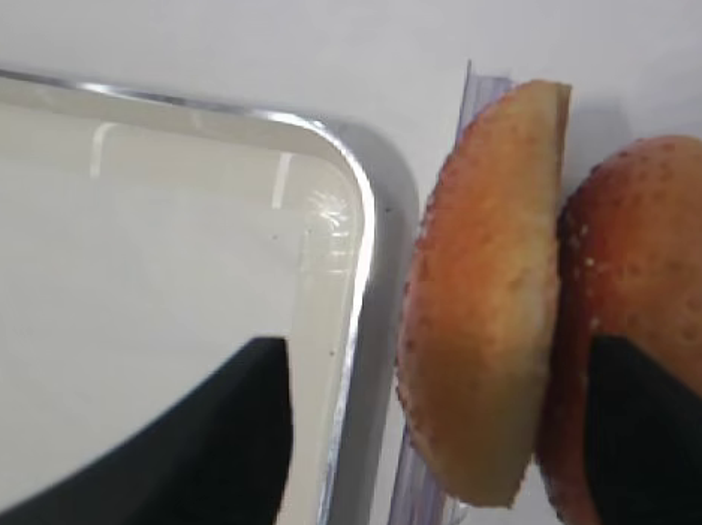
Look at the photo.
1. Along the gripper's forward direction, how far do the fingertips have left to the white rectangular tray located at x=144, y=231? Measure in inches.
Approximately 4.8 in.
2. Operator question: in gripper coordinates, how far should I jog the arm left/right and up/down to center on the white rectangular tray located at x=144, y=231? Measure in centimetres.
Move 9.6 cm left and 2.0 cm down.
